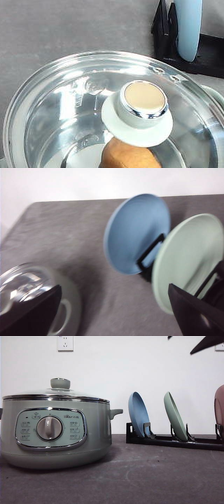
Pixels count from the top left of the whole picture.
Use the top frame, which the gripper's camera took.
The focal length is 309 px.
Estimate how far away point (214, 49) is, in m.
0.68
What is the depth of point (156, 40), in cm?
65.1
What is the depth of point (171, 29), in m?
0.59
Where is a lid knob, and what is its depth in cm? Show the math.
Position in the image: (143, 105)
Edges: (119, 90), (161, 142)
Apparent size = √((161 − 119)² + (142 − 90)²) = 67 px
Real size ≈ 6.2 cm
Depth = focal length × real size ÷ apparent size = 309 × 6.2 ÷ 67 = 28.6 cm
